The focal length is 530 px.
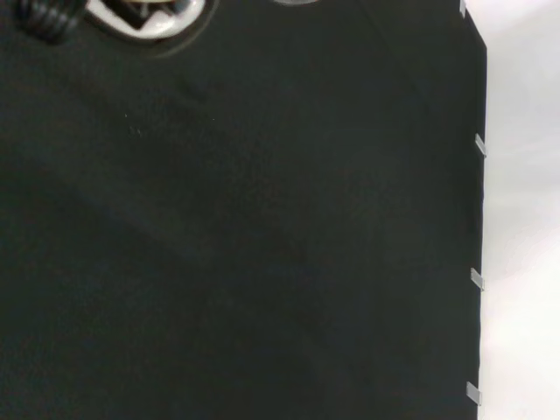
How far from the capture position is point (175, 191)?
0.38 meters

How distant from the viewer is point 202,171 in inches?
15.81

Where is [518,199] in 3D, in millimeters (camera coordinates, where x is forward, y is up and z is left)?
(857, 18, -375)

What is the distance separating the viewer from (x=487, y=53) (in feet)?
3.50

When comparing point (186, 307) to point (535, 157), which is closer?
point (186, 307)

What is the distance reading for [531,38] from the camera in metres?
1.02

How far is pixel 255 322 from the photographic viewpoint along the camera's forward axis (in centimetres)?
42.0

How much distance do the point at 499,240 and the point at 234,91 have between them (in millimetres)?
564

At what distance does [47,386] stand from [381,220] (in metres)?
0.41

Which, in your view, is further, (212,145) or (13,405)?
(212,145)

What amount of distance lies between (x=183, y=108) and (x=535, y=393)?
1.914 feet

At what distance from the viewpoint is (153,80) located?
1.245 ft

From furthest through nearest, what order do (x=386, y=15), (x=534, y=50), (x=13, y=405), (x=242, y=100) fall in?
(x=534, y=50), (x=386, y=15), (x=242, y=100), (x=13, y=405)

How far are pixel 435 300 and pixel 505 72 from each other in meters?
0.55

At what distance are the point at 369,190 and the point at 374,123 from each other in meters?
0.09

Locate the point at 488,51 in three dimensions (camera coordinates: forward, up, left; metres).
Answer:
(1.072, 0.318, -0.409)

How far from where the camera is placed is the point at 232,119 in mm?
438

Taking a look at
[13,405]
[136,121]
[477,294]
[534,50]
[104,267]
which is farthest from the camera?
[534,50]

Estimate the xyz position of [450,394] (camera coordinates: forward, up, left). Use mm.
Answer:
(664, -226, -206)

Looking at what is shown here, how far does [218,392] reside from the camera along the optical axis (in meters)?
0.38

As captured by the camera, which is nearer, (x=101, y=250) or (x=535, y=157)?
(x=101, y=250)

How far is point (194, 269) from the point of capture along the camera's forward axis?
38.0 cm

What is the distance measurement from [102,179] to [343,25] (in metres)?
0.39
